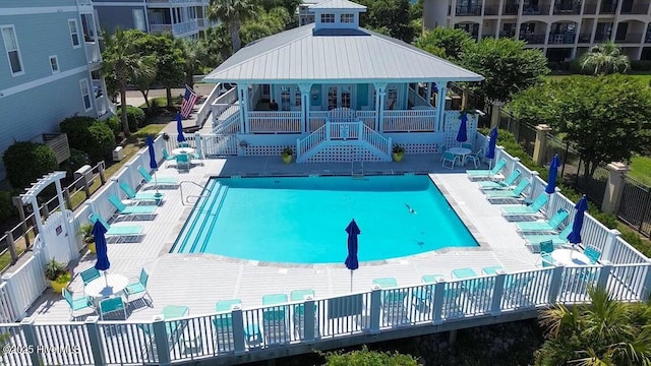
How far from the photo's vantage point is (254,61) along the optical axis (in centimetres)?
2070

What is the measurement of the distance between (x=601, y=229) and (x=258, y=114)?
580 inches

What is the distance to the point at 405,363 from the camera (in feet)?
24.2

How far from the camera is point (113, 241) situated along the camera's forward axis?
13734 mm

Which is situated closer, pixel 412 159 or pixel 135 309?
pixel 135 309

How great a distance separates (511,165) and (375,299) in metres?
10.5

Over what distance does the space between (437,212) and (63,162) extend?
15.9m

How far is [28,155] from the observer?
16.8 m

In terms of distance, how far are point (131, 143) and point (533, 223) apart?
2034cm

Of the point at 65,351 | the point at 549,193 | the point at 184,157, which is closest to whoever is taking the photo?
the point at 65,351

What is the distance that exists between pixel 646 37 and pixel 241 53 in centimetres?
4915

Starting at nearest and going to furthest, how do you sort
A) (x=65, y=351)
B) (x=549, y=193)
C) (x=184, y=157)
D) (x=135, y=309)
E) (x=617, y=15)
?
(x=65, y=351), (x=135, y=309), (x=549, y=193), (x=184, y=157), (x=617, y=15)

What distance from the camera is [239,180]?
19.1 m

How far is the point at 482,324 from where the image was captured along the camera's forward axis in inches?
406

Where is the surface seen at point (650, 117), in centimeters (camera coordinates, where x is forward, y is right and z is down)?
(1480, 1075, -217)

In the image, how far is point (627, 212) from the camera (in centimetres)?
1461

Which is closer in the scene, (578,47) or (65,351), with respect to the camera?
(65,351)

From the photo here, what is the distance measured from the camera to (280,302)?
392 inches

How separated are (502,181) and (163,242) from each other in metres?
12.6

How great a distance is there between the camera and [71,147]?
2064 centimetres

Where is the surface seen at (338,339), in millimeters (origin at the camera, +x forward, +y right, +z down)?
(9531, 271, 3326)

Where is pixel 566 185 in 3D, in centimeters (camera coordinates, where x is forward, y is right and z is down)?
(1717, 923, 10)

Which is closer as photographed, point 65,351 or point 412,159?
point 65,351
